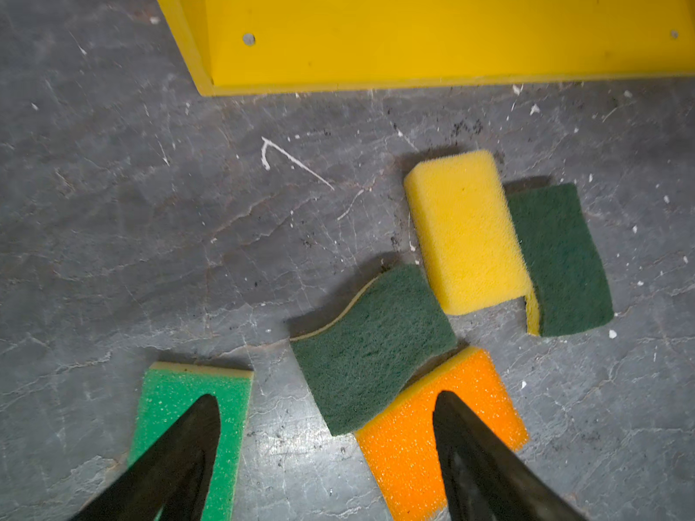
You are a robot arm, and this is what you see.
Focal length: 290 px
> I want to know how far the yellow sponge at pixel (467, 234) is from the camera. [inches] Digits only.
9.0
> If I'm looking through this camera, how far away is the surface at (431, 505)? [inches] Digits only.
8.4
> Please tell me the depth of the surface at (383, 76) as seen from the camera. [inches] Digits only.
9.7
